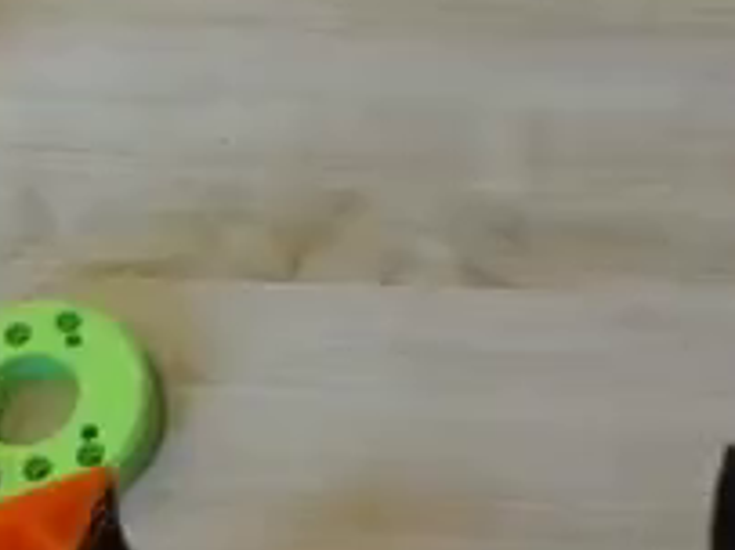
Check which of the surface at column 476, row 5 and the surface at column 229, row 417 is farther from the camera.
The surface at column 476, row 5.
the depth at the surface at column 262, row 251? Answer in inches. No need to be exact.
Approximately 21 in.
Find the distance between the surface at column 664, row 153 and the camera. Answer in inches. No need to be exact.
Approximately 22 in.
